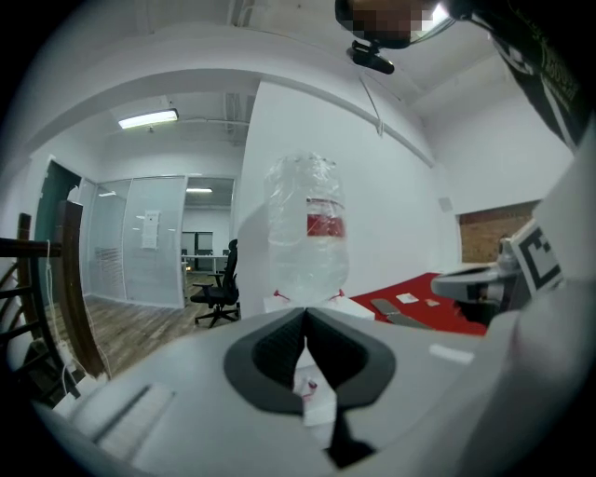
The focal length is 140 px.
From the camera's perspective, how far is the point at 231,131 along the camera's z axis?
2019 millimetres

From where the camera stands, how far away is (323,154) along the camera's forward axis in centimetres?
69.1

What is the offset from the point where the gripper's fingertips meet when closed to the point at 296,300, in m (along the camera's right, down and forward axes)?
(-0.017, 0.114, 0.247)

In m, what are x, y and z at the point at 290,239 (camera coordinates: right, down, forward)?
(-0.025, 0.005, 0.345)

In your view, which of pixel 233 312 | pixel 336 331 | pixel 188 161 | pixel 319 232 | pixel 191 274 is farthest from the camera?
pixel 191 274

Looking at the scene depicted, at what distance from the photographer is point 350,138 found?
0.784 meters

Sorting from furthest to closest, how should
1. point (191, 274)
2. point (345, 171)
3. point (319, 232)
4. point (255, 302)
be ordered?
point (191, 274)
point (345, 171)
point (255, 302)
point (319, 232)

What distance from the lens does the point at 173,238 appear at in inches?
72.56

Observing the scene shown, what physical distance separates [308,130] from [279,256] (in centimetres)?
72.9

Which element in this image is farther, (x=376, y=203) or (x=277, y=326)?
(x=376, y=203)

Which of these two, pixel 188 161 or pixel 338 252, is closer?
pixel 338 252

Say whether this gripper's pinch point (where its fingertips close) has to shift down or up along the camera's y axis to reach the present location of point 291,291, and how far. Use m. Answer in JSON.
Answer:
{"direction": "down", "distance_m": 0.085}

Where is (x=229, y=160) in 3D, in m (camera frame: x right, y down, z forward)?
(-1.287, -1.414, 2.217)

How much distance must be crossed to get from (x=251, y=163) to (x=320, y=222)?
44.3cm

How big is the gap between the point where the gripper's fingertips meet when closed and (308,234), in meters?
0.231

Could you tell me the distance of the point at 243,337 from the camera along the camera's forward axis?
0.060 m

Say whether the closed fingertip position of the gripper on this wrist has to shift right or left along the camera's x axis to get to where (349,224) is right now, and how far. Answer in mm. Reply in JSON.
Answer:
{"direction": "right", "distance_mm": 253}

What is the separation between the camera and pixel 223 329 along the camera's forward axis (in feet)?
0.218

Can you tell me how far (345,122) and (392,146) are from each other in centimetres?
52.6

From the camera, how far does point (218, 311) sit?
1.508 m

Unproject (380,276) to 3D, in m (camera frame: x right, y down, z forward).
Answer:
(0.491, 0.235, 0.773)

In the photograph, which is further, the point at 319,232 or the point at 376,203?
the point at 376,203

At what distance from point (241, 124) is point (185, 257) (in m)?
4.072

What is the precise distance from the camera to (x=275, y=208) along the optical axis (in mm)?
384

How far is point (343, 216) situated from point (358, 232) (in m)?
0.394

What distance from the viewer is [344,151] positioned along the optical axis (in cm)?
74.7

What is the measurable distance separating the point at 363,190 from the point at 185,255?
4.959 meters
